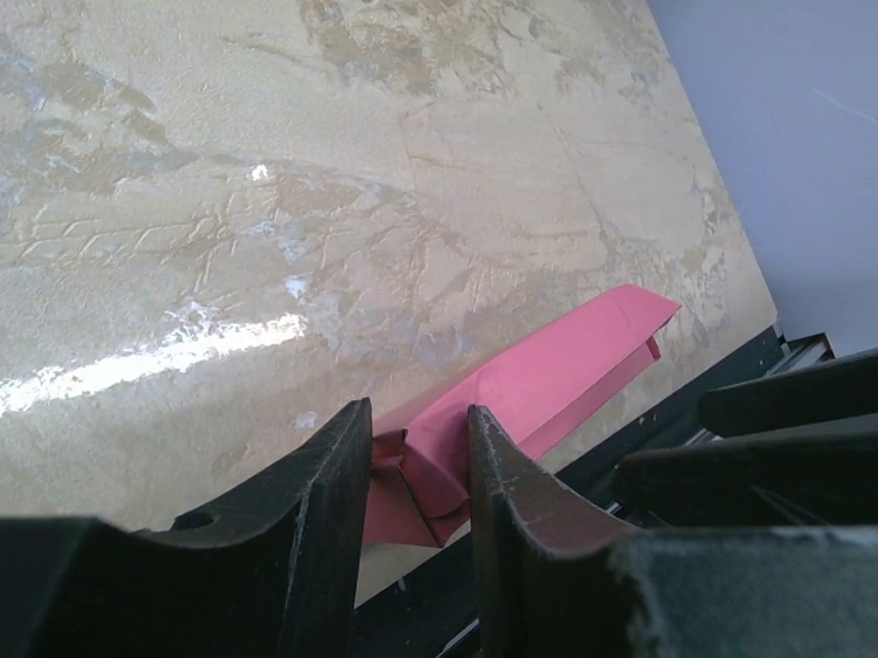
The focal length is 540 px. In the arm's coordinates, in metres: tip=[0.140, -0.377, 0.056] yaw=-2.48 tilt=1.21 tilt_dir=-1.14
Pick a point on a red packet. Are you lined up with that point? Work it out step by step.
Red packet: pixel (546, 383)
Where the gripper would land if it went straight down: (418, 421)
Offset right in the picture ~ 0.038 m
Offset up in the picture ~ 0.013 m
Picture right, in the arm's axes = (cos(yaw), sin(yaw)) = (cos(-2.48), sin(-2.48)) = (-0.789, -0.614)
Picture up, in the arm's axes = (-sin(yaw), cos(yaw)) = (0.614, -0.789)
Move = offset right * picture right + offset up * picture up = 0.038 * (-0.789, -0.614) + 0.013 * (0.614, -0.789) = (-0.022, -0.034) m
Target = tip + move = (0.140, -0.377) + (-0.022, -0.034) = (0.118, -0.411) m
Length of the move = sqrt((-0.022)**2 + (-0.034)**2) = 0.040 m
Lined up (within 0.02 m)? 0.040 >= 0.02, so no
